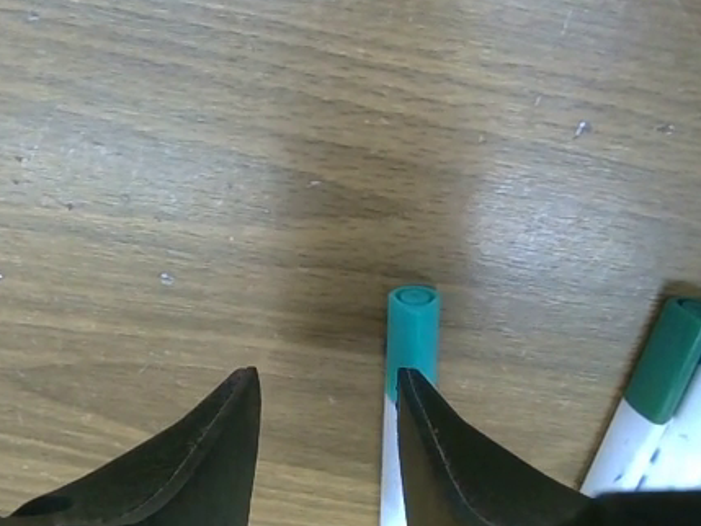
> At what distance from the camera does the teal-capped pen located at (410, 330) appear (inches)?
Approximately 6.0 in
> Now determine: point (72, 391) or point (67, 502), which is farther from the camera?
Point (72, 391)
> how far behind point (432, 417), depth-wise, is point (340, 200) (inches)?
Approximately 1.7 in
